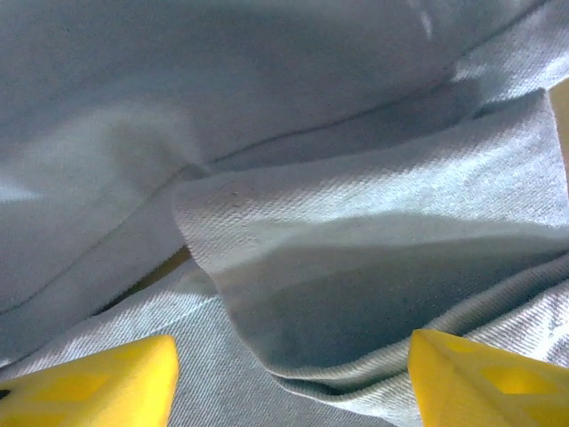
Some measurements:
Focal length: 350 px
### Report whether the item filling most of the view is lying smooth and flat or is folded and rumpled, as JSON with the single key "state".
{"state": "folded and rumpled"}

### Can you see if the spot at pixel (356, 267) is left of the fingertips? Yes or no?
No

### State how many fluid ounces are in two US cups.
16 fluid ounces

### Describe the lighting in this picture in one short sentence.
The lighting is uneven, with brighter patches and soft shadows.

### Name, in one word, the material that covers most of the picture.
Fabric

